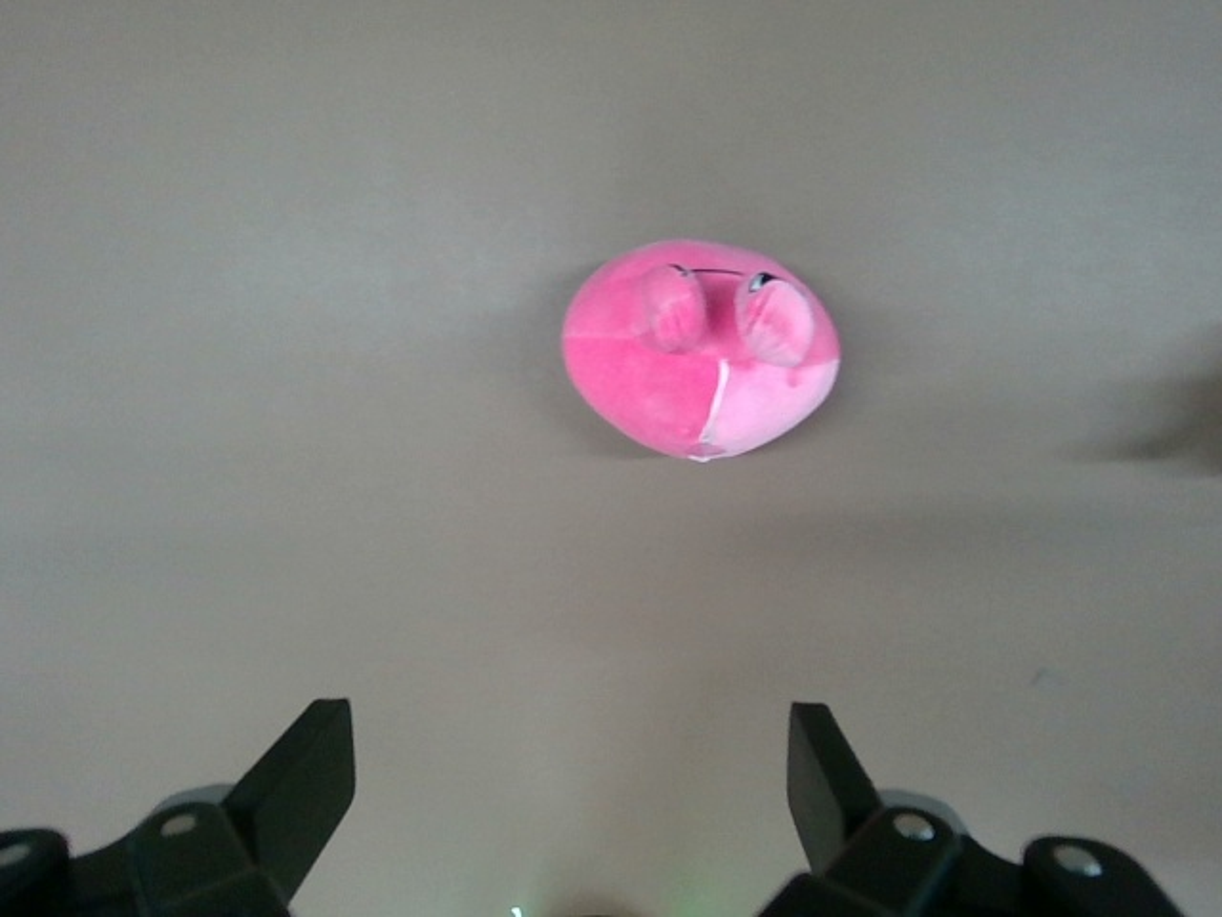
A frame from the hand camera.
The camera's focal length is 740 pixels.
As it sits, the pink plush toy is 0.142 m tall.
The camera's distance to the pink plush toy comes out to 0.460 m.
